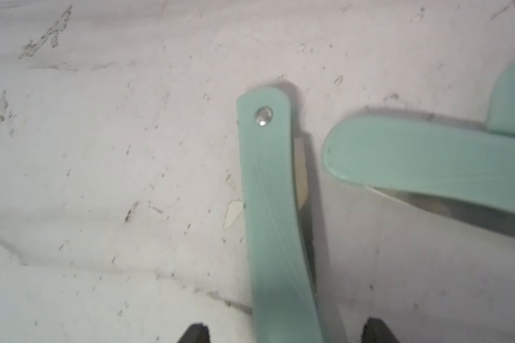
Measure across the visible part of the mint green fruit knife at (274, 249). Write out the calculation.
Actual span ≈ 1.9 cm
Edges: (248, 254), (304, 245)
Apparent span = √((304 − 248)² + (254 − 245)²) = 57 px
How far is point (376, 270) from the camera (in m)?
0.100
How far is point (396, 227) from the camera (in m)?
0.100
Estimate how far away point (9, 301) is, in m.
0.156
